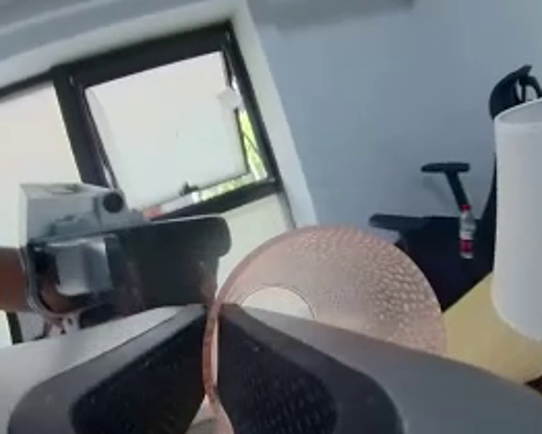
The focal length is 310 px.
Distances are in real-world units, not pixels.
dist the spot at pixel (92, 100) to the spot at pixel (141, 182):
54 centimetres
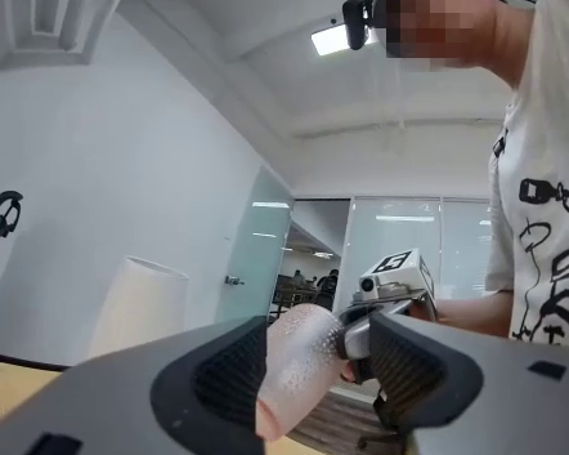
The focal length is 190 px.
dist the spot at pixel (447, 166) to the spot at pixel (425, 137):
54 centimetres
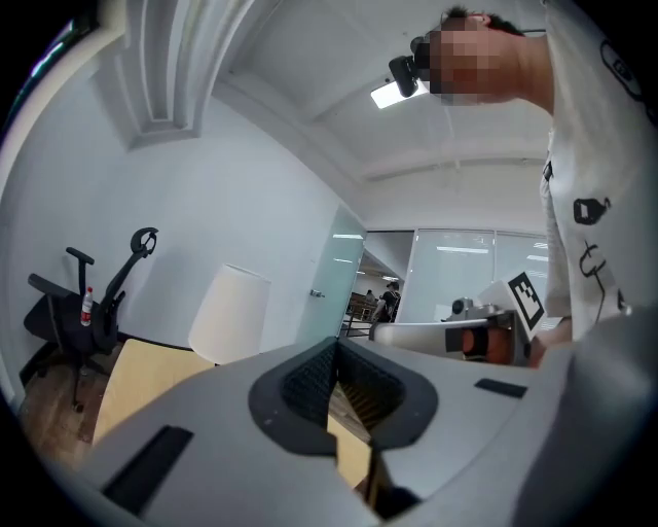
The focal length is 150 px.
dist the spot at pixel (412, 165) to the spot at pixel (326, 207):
157 centimetres
